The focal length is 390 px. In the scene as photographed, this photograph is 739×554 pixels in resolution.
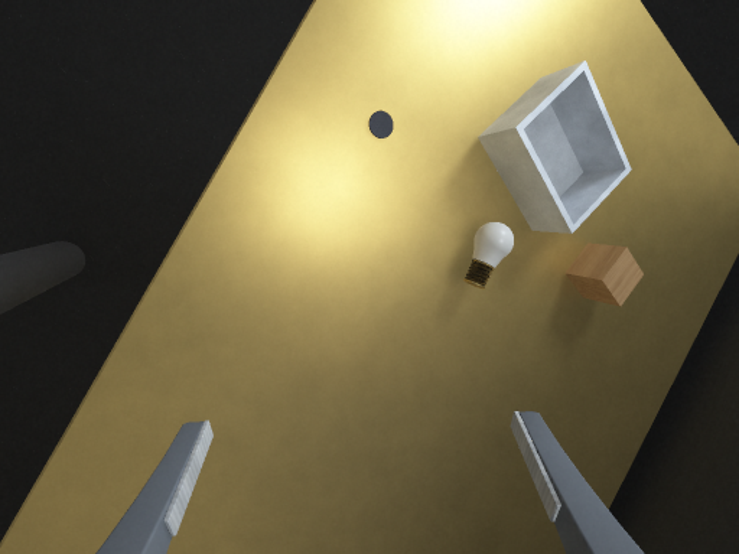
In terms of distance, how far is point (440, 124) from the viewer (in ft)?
1.337

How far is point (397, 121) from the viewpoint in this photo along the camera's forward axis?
1.276ft

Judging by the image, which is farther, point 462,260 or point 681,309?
point 681,309

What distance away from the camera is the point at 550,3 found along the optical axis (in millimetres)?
434

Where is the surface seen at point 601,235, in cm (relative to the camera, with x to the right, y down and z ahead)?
(31.2, -5.5, 52.5)

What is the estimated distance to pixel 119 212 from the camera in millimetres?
983

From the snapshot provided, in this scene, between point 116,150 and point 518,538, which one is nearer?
point 518,538

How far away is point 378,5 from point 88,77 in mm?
893

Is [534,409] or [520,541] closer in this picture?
[534,409]

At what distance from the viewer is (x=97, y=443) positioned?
334 millimetres

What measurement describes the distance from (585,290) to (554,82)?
262mm

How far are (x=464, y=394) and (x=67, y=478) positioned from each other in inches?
15.84

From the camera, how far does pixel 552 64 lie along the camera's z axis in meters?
0.448

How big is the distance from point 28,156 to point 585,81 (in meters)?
1.126

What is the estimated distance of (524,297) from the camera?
49.1cm

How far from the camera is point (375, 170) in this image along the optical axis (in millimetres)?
389

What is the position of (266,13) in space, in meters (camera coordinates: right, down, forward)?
(-0.274, -0.699, 1.034)
